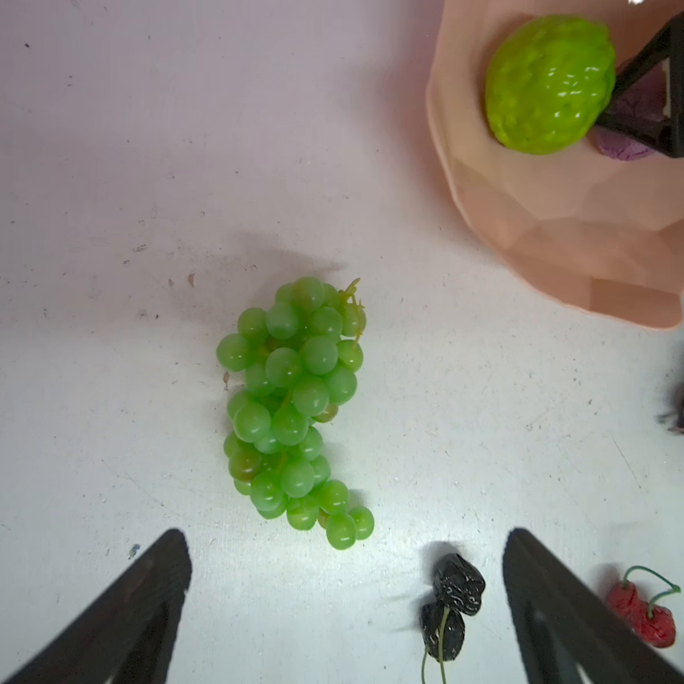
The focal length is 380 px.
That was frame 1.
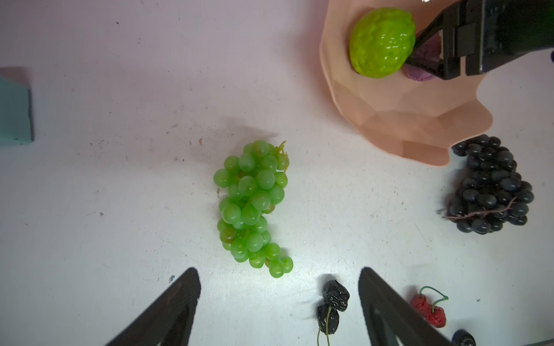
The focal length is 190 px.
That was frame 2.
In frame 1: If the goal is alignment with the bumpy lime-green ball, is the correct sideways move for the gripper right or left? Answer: right
